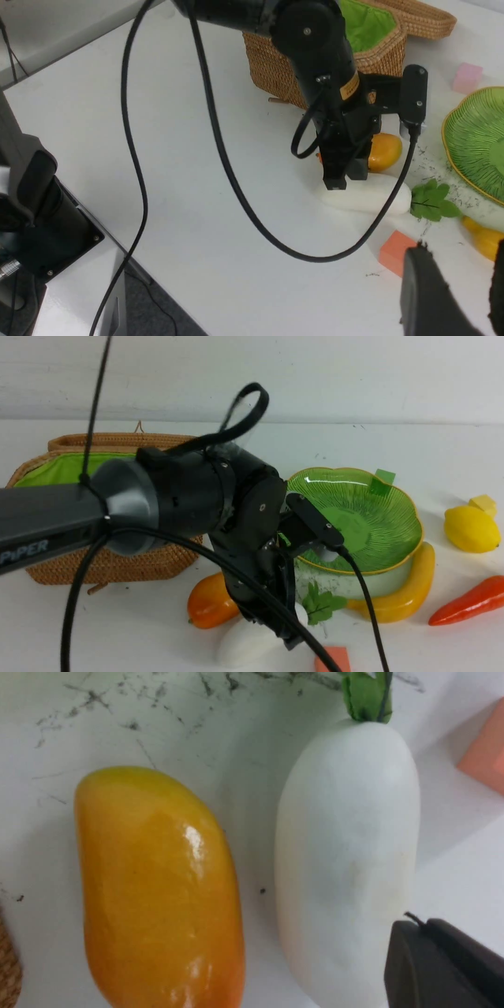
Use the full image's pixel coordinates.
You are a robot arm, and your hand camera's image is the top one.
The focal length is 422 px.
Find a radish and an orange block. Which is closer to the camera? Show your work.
Radish: pixel (363, 198), depth ≈ 55.6 cm
Orange block: pixel (395, 249), depth ≈ 50.2 cm
Compare the depths: 50.2 < 55.6
Closer to the camera: orange block
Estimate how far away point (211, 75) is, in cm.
83.3
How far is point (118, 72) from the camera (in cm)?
87.9
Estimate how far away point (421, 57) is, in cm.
79.6
